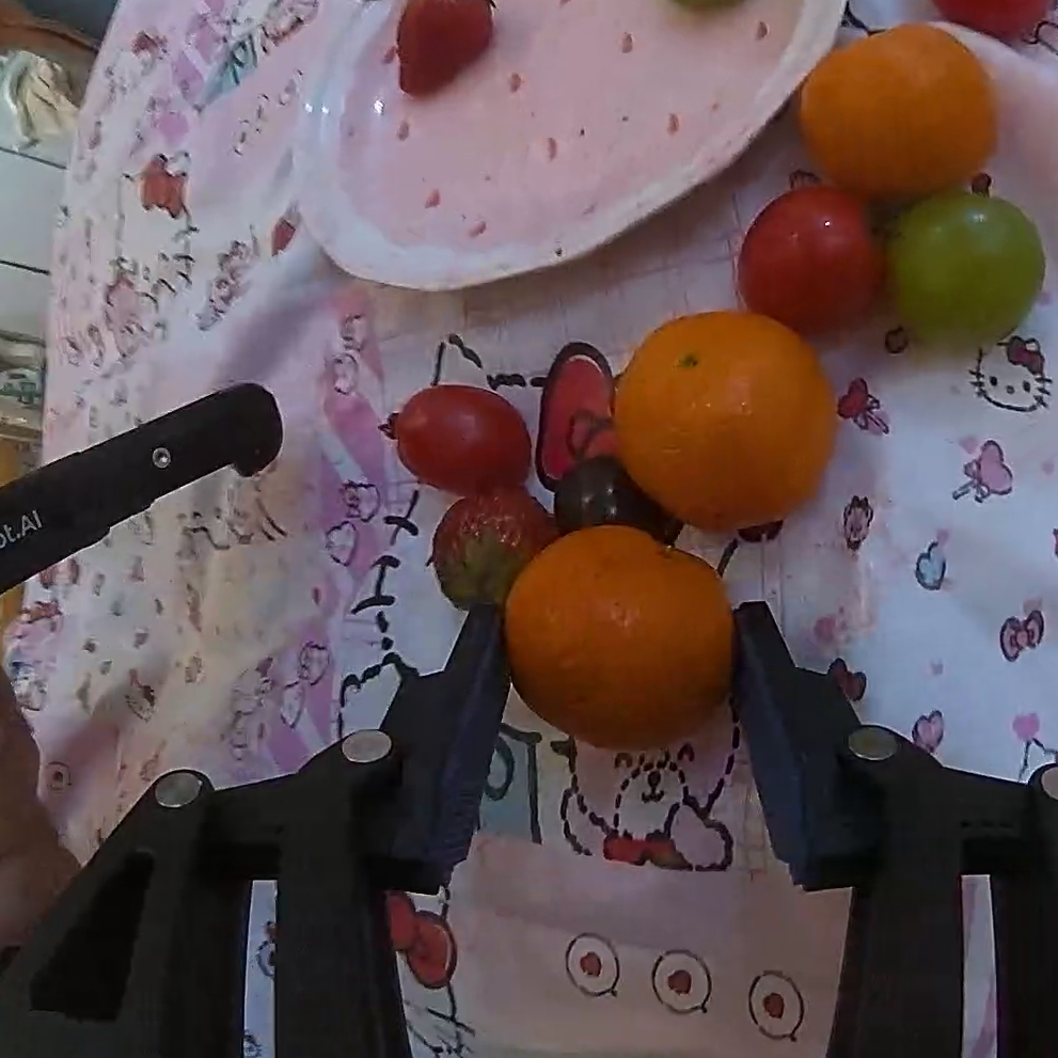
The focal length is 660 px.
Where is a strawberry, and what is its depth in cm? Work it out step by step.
Pixel: (492, 543)
Opposite edges: (444, 595), (526, 492)
Size in pixels = √((526 − 444)² + (595 − 492)²) = 132 px
True size ≈ 3.0 cm
Distance from the camera = focal length × true size / size in pixels = 660 × 3.0 / 132 = 15.0 cm
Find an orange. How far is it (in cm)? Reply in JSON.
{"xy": [620, 637], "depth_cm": 10.1}
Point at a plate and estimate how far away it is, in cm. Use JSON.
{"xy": [786, 66], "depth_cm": 13.1}
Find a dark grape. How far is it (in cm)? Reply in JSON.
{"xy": [604, 495], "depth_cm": 14.3}
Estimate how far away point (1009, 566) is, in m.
0.105
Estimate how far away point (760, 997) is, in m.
0.099
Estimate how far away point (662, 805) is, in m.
0.122
